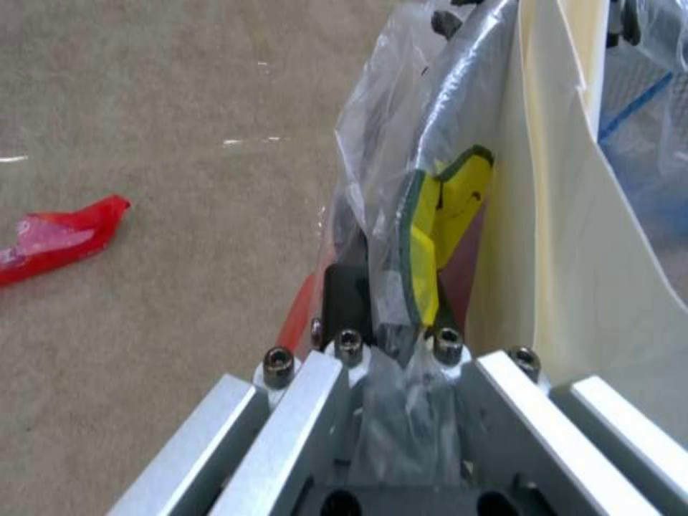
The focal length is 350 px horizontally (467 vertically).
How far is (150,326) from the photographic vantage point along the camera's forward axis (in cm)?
46.6

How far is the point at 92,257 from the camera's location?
0.48 metres

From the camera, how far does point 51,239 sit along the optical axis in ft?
1.47

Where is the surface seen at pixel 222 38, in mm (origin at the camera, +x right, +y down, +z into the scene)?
(-268, -365, 774)

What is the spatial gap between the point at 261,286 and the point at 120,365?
0.20m

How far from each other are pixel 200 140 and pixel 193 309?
0.26m

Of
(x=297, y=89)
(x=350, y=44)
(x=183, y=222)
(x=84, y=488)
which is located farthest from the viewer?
(x=350, y=44)

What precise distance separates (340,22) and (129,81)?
55.3 cm

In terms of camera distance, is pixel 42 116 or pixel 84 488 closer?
pixel 84 488

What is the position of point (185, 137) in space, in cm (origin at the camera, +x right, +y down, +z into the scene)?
(-28.1, -16.0, 62.0)

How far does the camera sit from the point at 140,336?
45.6 centimetres

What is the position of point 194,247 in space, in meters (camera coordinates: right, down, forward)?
(-0.227, -0.011, 0.532)

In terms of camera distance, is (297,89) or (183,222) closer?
(183,222)

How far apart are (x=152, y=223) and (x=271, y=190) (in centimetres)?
19.6

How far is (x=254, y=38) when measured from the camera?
0.81 m

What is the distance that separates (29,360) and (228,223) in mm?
278

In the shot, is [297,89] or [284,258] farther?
[297,89]

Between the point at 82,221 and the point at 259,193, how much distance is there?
10.11 inches

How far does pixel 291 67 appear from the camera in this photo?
31.61 inches

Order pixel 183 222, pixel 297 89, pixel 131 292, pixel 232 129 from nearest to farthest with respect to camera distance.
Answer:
pixel 131 292
pixel 183 222
pixel 232 129
pixel 297 89

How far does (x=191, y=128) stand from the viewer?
63.4cm

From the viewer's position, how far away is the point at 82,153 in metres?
0.54

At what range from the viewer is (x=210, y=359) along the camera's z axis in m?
0.47
